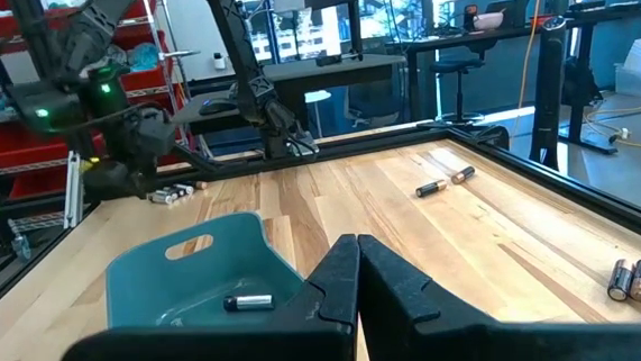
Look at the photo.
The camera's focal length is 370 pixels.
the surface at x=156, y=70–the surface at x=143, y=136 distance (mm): 1256
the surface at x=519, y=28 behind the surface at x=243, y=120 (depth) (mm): 1236
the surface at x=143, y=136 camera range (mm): 566
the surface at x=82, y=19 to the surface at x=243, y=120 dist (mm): 682
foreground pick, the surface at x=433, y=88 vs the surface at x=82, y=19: surface at x=82, y=19
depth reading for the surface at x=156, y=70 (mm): 1652
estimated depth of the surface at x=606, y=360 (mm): 34
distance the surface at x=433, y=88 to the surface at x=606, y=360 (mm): 3751
